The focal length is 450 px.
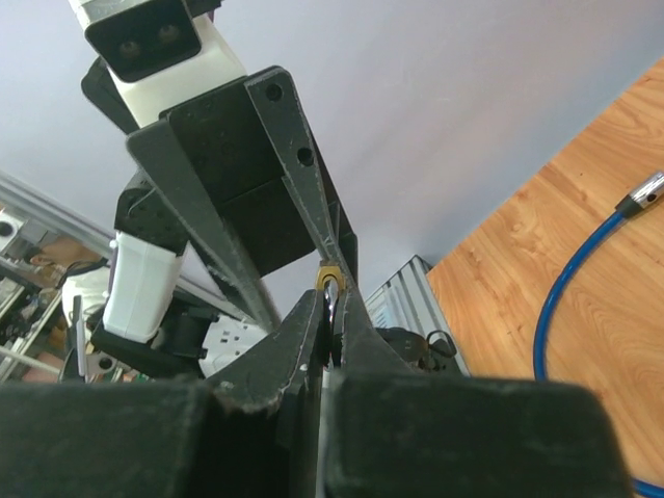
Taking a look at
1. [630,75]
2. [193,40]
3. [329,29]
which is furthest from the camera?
[630,75]

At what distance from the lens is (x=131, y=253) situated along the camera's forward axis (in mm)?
382

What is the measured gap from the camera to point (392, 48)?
24.59 inches

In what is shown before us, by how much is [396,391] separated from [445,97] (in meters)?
0.698

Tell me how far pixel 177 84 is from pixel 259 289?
0.106m

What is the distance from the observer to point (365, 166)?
0.719 meters

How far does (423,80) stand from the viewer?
2.135ft

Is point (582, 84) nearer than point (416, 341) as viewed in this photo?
No

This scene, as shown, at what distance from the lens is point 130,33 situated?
0.608 feet

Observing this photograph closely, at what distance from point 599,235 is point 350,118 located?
376 millimetres

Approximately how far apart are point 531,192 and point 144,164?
613 mm

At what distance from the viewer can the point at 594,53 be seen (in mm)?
647

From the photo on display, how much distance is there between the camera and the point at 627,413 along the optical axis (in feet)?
1.343

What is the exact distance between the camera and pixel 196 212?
0.201m

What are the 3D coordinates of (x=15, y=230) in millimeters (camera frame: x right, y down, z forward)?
(-484, -29, 687)

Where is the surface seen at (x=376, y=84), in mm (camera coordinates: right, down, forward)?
(66, -241, 650)

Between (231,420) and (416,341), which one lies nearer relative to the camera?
(231,420)

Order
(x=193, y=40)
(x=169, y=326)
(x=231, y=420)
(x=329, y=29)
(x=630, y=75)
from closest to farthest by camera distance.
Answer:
1. (x=231, y=420)
2. (x=193, y=40)
3. (x=169, y=326)
4. (x=329, y=29)
5. (x=630, y=75)

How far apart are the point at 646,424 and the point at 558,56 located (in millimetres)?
514

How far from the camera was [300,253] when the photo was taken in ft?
0.835

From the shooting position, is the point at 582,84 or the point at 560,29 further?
the point at 582,84

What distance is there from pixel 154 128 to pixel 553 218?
562mm

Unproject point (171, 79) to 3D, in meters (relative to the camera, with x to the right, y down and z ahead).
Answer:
(-0.076, -0.080, 0.212)
